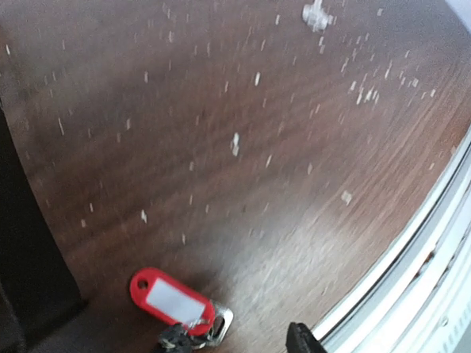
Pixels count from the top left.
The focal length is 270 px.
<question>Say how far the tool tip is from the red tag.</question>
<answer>Distance is 2.2 inches.</answer>
